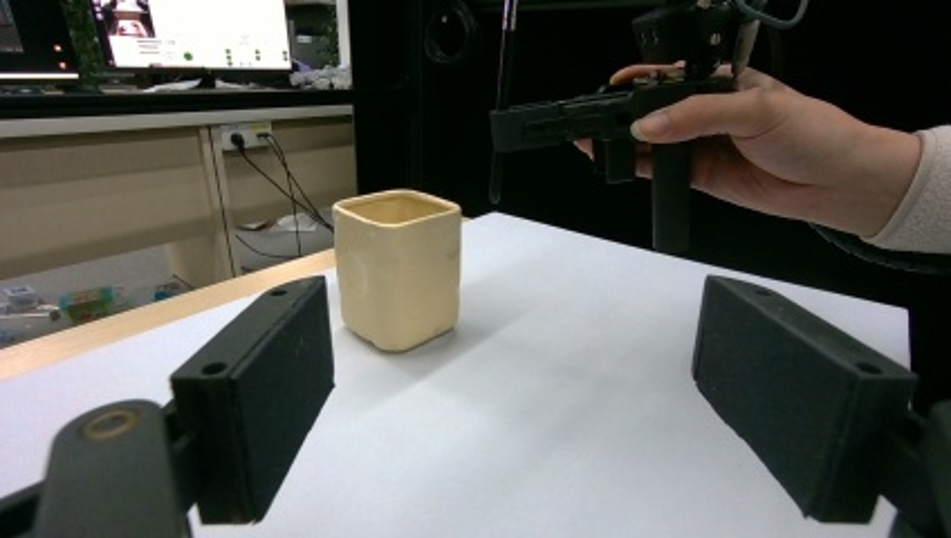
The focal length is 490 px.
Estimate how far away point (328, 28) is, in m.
2.433
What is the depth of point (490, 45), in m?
1.302
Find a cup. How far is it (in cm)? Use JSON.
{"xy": [398, 270], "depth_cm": 34.9}
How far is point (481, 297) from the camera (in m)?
0.483
